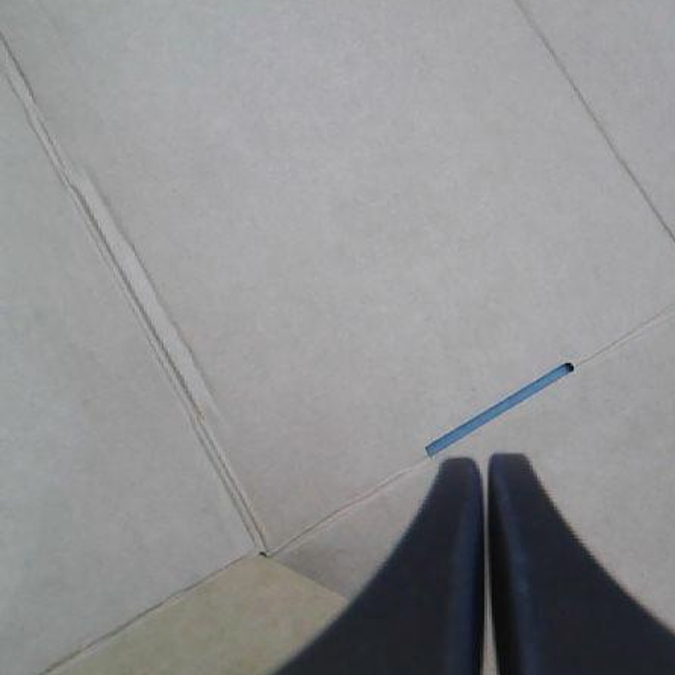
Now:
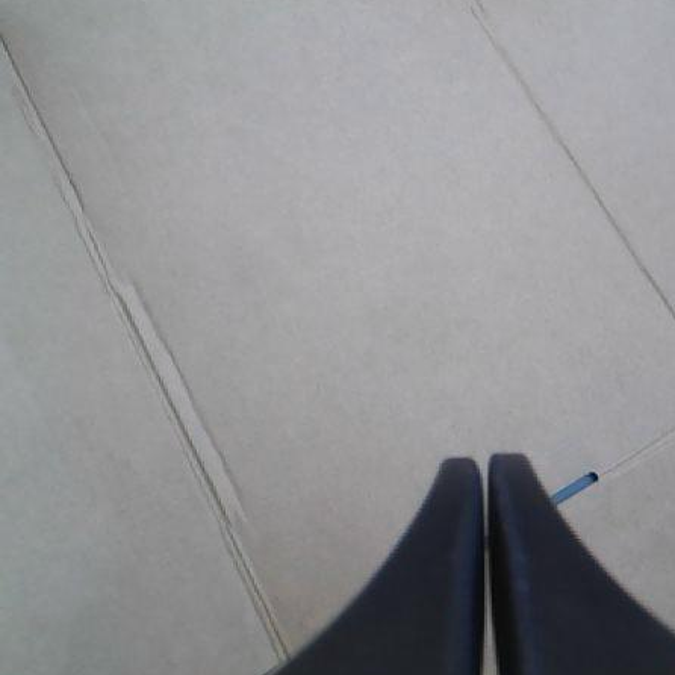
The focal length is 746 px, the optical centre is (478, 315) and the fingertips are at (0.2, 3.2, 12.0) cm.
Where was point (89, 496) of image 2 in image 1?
[53, 386]
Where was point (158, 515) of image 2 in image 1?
[125, 406]
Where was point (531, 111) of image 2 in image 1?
out of view
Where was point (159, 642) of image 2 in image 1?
[131, 527]
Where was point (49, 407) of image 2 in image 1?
[5, 298]
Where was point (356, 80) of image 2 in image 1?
out of view
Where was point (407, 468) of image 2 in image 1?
[381, 360]
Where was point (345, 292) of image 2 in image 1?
[312, 185]
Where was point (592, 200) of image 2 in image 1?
[569, 90]
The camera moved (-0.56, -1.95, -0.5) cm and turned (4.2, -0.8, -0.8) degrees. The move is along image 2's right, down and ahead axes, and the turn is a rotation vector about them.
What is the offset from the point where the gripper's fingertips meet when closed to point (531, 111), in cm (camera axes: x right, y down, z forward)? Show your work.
Same point in image 1: out of view, so can't triangulate
Estimated depth ~ 31.4 cm
Right of the camera = (x - centre x) * depth / focal length = (531 - 478) * 31.4 / 746 = 2.2 cm
Down from the camera = (y - centre y) * depth / focal length = (111 - 315) * 31.4 / 746 = -8.6 cm
From the fingertips = (right, down, depth) - fingertips = (2.2, -8.6, 31.4) - (0.2, 3.2, 12.0) = (2.0, -11.8, 19.4) cm
If I closed now, would that point be between the fingertips? no
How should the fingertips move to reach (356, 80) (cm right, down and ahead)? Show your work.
Same point in image 1: out of view, so can't triangulate
Estimated depth ~ 30.9 cm
Right of the camera = (x - centre x) * depth / focal length = (356 - 478) * 30.9 / 746 = -5.1 cm
Down from the camera = (y - centre y) * depth / focal length = (80 - 315) * 30.9 / 746 = -9.7 cm
From the fingertips = (right, down, depth) - fingertips = (-5.1, -9.7, 30.9) - (0.2, 3.2, 12.0) = (-5.3, -12.9, 18.9) cm
If I closed now, would that point be between the fingertips? no
